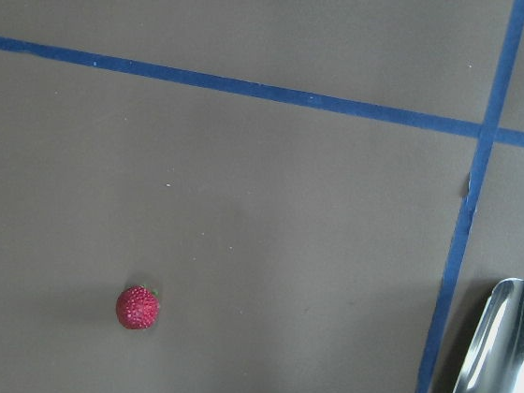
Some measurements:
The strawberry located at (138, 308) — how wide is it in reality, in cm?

3.1 centimetres

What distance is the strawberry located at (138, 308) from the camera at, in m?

0.311 metres

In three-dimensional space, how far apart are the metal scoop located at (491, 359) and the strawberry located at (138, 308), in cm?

24.5 centimetres

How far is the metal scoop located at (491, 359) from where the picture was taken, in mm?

292 millimetres

